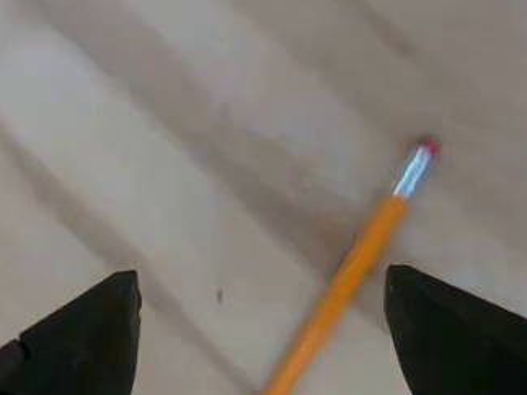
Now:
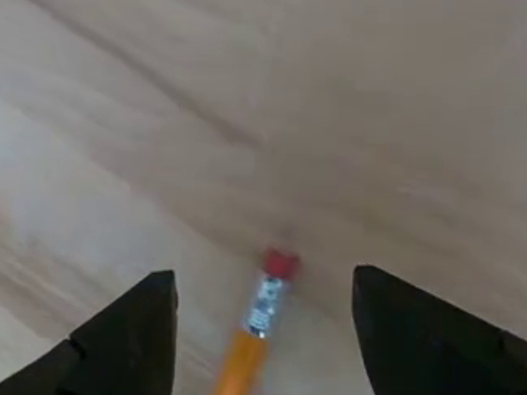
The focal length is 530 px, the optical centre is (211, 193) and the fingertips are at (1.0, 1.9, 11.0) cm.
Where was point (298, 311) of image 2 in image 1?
[435, 191]
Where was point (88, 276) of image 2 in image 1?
[267, 140]
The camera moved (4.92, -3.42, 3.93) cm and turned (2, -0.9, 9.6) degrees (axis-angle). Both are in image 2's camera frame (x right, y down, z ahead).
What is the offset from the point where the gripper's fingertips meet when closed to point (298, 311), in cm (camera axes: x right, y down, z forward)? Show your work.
Match in image 1: (435, 191)
Lens distortion: small
With the camera's turn undone = (435, 191) rotated by (-2, 0.9, -9.6) degrees = (443, 171)
Disparity in x = 443 - 298 = 145 px
Pixels from centre = 443 - 211 = 232 px
Depth = (focal length · move right - pixels from centre · move ahead) / disparity = (530 · 4.92 - 232 · 3.93) / 145 = (2607.6 - 911.76) / 145 = 1695.84 / 145 = 11.7 cm
Right of the camera = (x - centre x) · depth / focal length = (298 - 211) · 11.7 / 530 = 1.9 cm
Down from the camera = (y - centre y) · depth / focal length = (311 - 193) · 11.7 / 530 = 2.6 cm
From the fingertips = (right, down, depth) - fingertips = (1.9, 2.6, 11.7) - (1.0, 1.9, 11.0) = (0.9, 0.7, 0.7) cm
Between the fingers? yes
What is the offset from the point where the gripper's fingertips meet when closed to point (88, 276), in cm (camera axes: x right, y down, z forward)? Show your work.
Match in image 1: (267, 140)
Lens distortion: small
With the camera's turn undone = (267, 140) rotated by (-2, 0.9, -9.6) degrees = (267, 149)
Disparity in x = 267 - 88 = 179 px
Pixels from centre = 267 - 211 = 56 px
Depth = (focal length · move right - pixels from centre · move ahead) / disparity = (530 · 4.92 - 56 · 3.93) / 179 = (2607.6 - 220.08) / 179 = 2387.52 / 179 = 13.3 cm
Right of the camera = (x - centre x) · depth / focal length = (88 - 211) · 13.3 / 530 = -3.1 cm
Down from the camera = (y - centre y) · depth / focal length = (276 - 193) · 13.3 / 530 = 2.1 cm
From the fingertips = (right, down, depth) - fingertips = (-3.1, 2.1, 13.3) - (1.0, 1.9, 11.0) = (-4.1, 0.2, 2.3) cm
Between the fingers? no
